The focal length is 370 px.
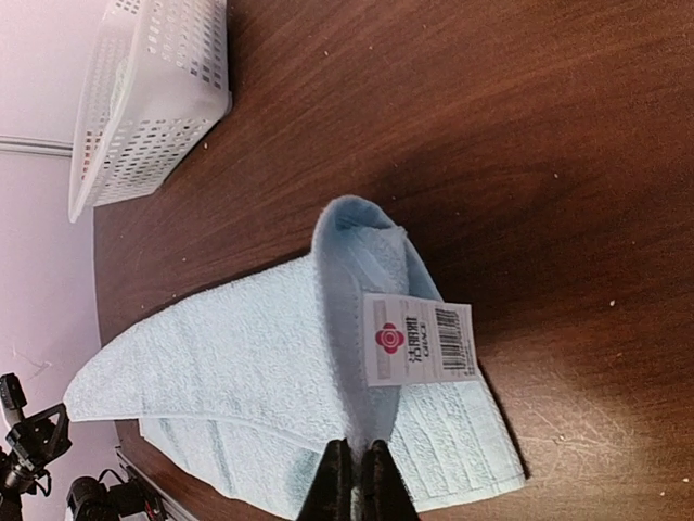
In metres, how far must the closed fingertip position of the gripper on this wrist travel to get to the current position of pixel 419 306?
0.055

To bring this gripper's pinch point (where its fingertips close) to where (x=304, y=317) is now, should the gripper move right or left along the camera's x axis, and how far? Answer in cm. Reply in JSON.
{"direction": "left", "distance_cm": 3.0}

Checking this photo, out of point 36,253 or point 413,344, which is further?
point 36,253

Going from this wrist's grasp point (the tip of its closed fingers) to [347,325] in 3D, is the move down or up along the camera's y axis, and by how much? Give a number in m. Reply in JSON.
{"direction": "up", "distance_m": 0.035}

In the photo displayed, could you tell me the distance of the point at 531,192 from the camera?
13.7 cm

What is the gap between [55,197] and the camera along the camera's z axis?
2.218 feet

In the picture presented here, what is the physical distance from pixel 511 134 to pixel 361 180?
8.3 cm

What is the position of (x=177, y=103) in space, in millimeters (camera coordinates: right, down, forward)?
(-130, -115, 236)

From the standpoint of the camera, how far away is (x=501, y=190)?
146 mm

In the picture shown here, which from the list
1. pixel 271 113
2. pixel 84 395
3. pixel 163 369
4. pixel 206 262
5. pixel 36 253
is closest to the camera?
pixel 271 113

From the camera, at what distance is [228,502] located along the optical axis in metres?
0.301

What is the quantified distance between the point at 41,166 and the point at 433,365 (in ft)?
3.226

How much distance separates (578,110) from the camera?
0.122 metres

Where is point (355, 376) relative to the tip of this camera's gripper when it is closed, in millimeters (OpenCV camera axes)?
(-1, -20, 11)

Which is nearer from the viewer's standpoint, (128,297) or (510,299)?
(510,299)

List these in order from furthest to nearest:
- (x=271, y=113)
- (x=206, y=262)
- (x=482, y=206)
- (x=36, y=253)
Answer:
(x=36, y=253) > (x=206, y=262) > (x=271, y=113) > (x=482, y=206)

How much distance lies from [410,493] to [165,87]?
0.298 m

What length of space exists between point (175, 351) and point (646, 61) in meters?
0.398

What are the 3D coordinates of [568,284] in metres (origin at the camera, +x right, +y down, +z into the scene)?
(0.085, 0.010, 0.127)

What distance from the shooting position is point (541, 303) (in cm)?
13.4

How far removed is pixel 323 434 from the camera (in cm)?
20.2

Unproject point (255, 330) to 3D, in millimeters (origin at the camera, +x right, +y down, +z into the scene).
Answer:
(-66, 49, 243)

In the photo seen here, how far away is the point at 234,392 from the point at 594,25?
31.9cm

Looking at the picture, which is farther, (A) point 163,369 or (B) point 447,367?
(A) point 163,369

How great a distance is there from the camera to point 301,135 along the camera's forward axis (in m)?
0.226

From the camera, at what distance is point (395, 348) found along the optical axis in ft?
0.376

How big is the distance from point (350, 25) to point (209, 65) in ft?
0.421
